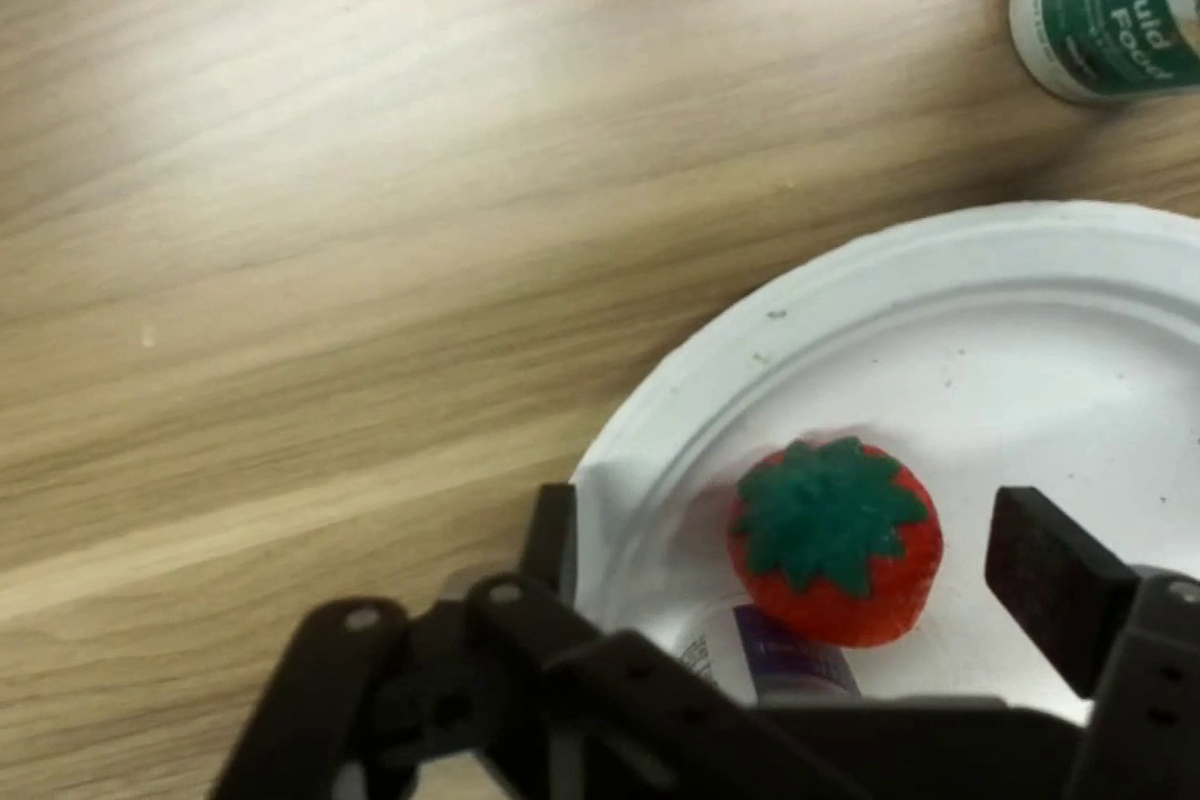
The green-capped red fruit is approximately 4 centimetres in width.
Depth-wise, of the green-labelled bottle and the white plate, the nearer is the green-labelled bottle.
From the viewpoint of this photo, the green-capped red fruit is 16 centimetres away.
